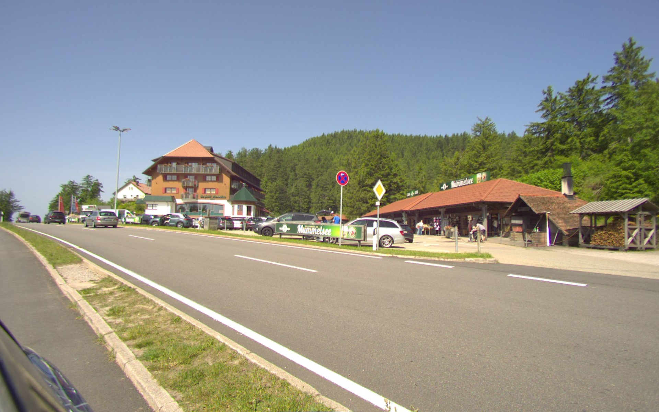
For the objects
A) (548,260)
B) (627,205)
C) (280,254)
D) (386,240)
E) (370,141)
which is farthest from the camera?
(370,141)

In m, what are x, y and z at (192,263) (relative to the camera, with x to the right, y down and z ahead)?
(-3.79, 1.62, 9.79)

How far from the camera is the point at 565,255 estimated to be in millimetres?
17069

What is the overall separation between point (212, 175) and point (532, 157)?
6568 cm

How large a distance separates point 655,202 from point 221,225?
111 feet

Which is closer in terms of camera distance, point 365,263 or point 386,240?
point 365,263

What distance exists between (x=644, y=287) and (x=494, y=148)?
65.5 metres

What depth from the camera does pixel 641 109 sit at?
934 inches

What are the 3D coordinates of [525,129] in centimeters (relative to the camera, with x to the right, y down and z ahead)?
(3602, -1298, 6115)

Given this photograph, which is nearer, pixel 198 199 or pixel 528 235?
pixel 528 235

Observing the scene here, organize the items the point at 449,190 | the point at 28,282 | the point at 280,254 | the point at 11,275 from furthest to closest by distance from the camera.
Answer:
the point at 449,190 > the point at 280,254 > the point at 11,275 > the point at 28,282

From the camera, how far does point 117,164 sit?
38.4m

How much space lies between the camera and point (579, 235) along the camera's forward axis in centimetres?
2280

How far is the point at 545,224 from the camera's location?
25.2 m

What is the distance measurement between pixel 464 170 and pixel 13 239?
70.6 metres

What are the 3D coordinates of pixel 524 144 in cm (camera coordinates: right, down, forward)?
(4326, -1273, 7389)

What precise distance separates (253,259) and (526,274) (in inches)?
295

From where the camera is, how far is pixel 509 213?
90.4 ft

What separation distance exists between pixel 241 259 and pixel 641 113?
28865mm

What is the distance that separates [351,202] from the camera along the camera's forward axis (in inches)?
2707

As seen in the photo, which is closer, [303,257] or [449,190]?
[303,257]

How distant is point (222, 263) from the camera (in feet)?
31.8

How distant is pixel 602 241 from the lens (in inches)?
801
